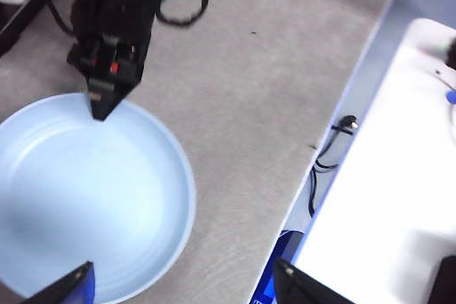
How far is the plate near 68,189 from the end of the gripper fingers? Measure in centimetres.
28.5 cm, roughly.
